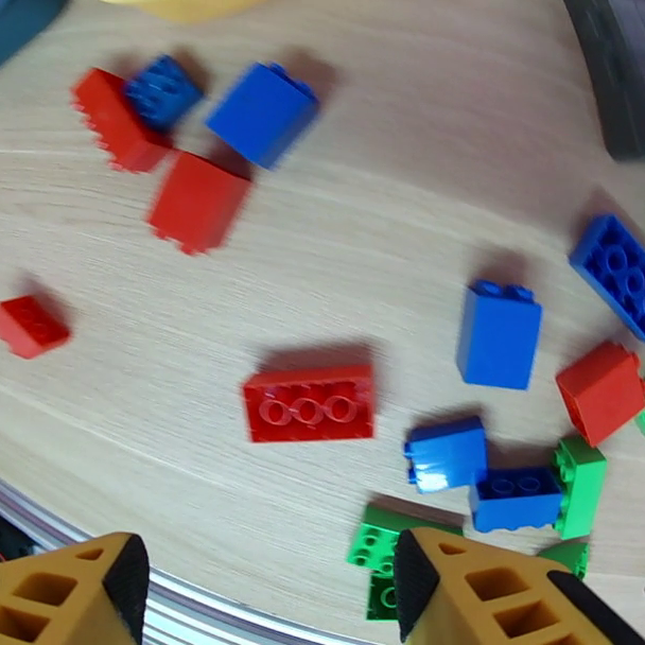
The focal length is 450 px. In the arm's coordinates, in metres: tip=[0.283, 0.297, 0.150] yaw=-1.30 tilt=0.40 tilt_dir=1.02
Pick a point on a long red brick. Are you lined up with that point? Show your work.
Long red brick: at (309, 404)
Where the gripper would land: (342, 391)
Offset right in the picture ≈ -0.016 m
Offset up in the picture ≈ -0.010 m
Picture right, in the arm's axes = (cos(yaw), sin(yaw)) = (cos(-1.30), sin(-1.30)) = (0.267, -0.964)
Picture up, in the arm's axes = (-sin(yaw), cos(yaw)) = (0.964, 0.267)
Move = offset right · picture right + offset up · picture up = -0.016 · (0.267, -0.964) + (-0.010) · (0.964, 0.267) = (-0.014, 0.013) m
Goal = tip + move = (0.283, 0.297) + (-0.014, 0.013) = (0.269, 0.310) m
Distance to move = √((-0.014)² + 0.013²) = 0.019 m
Lined up (within 0.02 m)? 0.019 < 0.02, so yes
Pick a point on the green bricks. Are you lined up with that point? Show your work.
Green bricks: at (579, 484)
Where the gripper would land: (342, 391)
Offset right in the picture ≈ 0.129 m
Offset up in the picture ≈ -0.042 m
Picture right, in the arm's axes = (cos(yaw), sin(yaw)) = (cos(-1.30), sin(-1.30)) = (0.267, -0.964)
Picture up, in the arm's axes = (-sin(yaw), cos(yaw)) = (0.964, 0.267)
Move = offset right · picture right + offset up · picture up = 0.129 · (0.267, -0.964) + (-0.042) · (0.964, 0.267) = (-0.006, -0.136) m
Goal = tip + move = (0.283, 0.297) + (-0.006, -0.136) = (0.277, 0.161) m
Distance to move = √((-0.006)² + (-0.136)²) = 0.136 m
Lined up (within 0.02 m)? 0.136 ≥ 0.02, so no
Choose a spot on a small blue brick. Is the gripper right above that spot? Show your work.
Small blue brick: at (447, 454)
Where the gripper would land: (342, 391)
Offset right in the picture ≈ 0.054 m
Offset up in the picture ≈ -0.033 m
Picture right, in the arm's axes = (cos(yaw), sin(yaw)) = (cos(-1.30), sin(-1.30)) = (0.267, -0.964)
Picture up, in the arm's axes = (-sin(yaw), cos(yaw)) = (0.964, 0.267)
Move = offset right · picture right + offset up · picture up = 0.054 · (0.267, -0.964) + (-0.033) · (0.964, 0.267) = (-0.017, -0.061) m
Goal = tip + move = (0.283, 0.297) + (-0.017, -0.061) = (0.266, 0.236) m
Distance to move = √((-0.017)² + (-0.061)²) = 0.063 m
Lined up (within 0.02 m)? 0.063 ≥ 0.02, so no
